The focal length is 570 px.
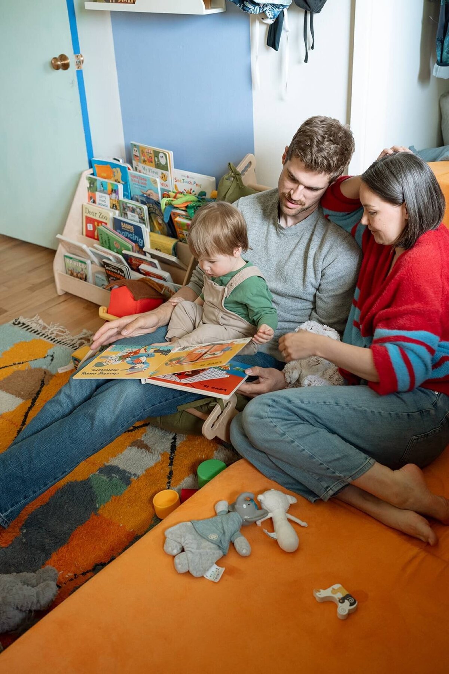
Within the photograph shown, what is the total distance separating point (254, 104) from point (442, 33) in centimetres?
70

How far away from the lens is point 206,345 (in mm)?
1619

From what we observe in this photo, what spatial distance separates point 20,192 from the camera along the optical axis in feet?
10.7

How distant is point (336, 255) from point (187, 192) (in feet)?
3.58

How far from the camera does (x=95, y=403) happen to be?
4.96 feet

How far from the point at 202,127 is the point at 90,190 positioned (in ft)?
2.48

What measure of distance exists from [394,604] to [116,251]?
1.97m

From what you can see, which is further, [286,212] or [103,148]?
[103,148]

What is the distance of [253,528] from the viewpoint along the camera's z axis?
1307 mm

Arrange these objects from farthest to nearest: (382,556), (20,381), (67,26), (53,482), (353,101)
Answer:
(67,26) → (20,381) → (353,101) → (53,482) → (382,556)

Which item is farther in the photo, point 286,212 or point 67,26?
point 67,26

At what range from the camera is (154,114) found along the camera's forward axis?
2504 mm

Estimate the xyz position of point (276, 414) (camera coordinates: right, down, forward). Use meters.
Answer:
(0.12, 0.19, 1.37)

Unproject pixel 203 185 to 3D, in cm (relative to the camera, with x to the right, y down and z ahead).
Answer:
(-9, -65, 243)

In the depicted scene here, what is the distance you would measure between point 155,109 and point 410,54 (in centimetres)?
107

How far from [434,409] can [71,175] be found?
230cm

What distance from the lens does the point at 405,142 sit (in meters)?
2.16

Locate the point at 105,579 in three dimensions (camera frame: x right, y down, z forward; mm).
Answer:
(-248, 505, 1187)

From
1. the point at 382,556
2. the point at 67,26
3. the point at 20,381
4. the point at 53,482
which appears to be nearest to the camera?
the point at 382,556

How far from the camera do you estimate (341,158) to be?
4.87ft

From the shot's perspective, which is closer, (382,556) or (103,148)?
(382,556)

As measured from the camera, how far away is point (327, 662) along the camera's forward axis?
1004mm

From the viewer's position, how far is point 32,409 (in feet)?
6.63
